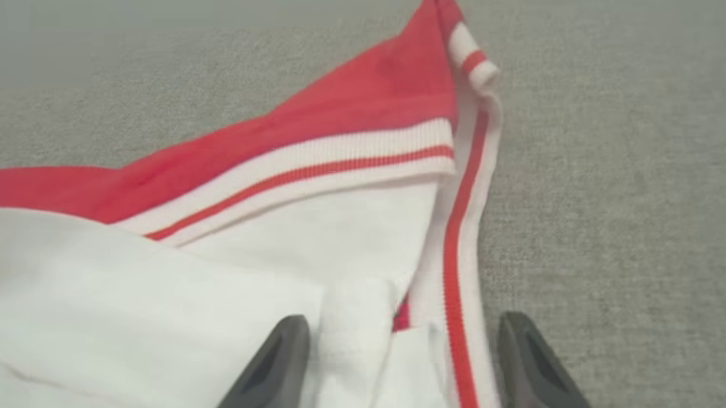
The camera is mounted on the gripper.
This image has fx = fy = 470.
Point (687, 122) appears at a camera distance of 137 mm.
Looking through the camera, point (471, 297) is about 103 mm away.
The distance between the lens and point (501, 316) is 99 mm.
Point (447, 137) is at a depth of 115 mm.
